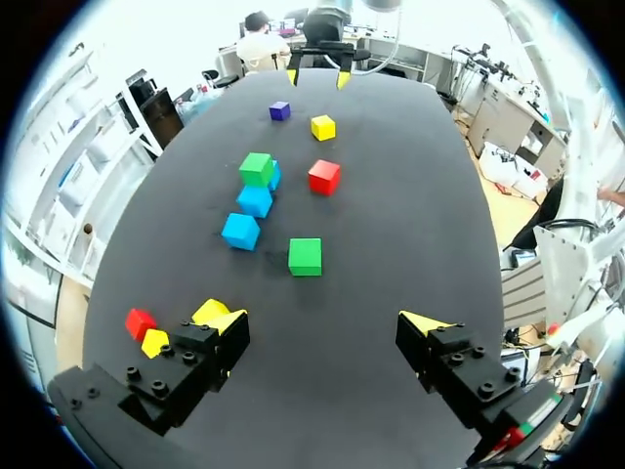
**Question:** For which would a laser rangefinder at the camera measure a shorter light flight time: the purple cube seen at column 280, row 109 or the green cube seen at column 305, row 249?
**Answer:** the green cube

**Question:** If two balls were rolled at equal speed straight from the camera, one to the yellow cube seen at column 322, row 126 and one to the green cube seen at column 305, row 249, which object would be hit later, the green cube seen at column 305, row 249 or the yellow cube seen at column 322, row 126?
**Answer:** the yellow cube

